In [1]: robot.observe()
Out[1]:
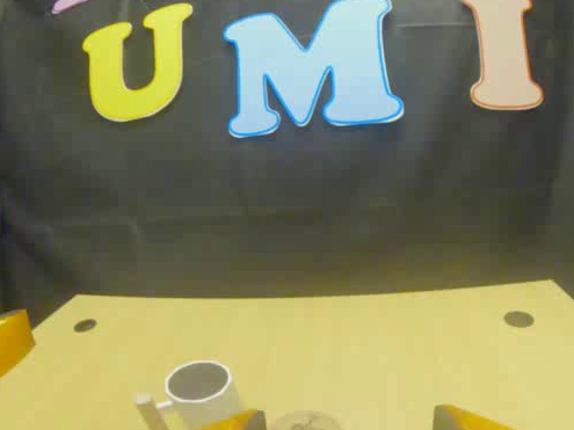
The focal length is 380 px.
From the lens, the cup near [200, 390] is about 0.420 m away.
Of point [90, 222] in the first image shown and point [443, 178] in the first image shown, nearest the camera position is point [443, 178] in the first image shown.
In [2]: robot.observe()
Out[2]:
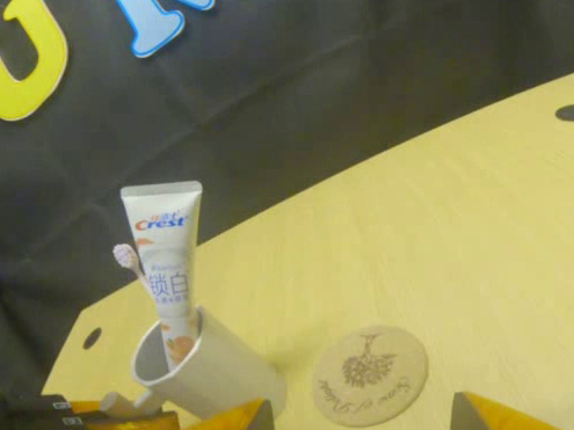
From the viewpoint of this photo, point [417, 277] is 0.320 m away.
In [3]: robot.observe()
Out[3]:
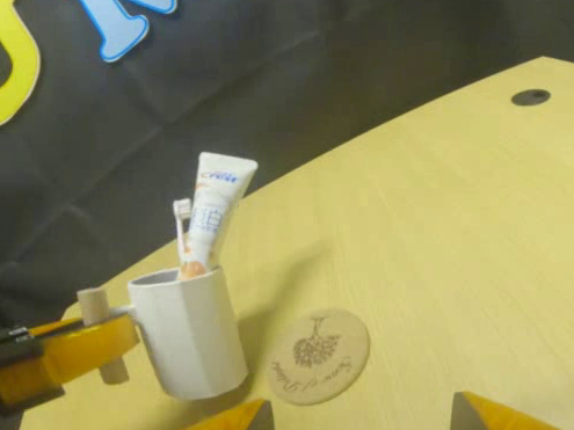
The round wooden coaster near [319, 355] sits 0.274 m from the camera.
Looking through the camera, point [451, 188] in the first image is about 0.691 m away.
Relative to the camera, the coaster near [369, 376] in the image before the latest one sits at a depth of 0.246 m.
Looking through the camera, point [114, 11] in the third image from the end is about 0.764 m away.
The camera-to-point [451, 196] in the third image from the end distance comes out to 0.695 m.
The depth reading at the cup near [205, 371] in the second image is 0.227 m.
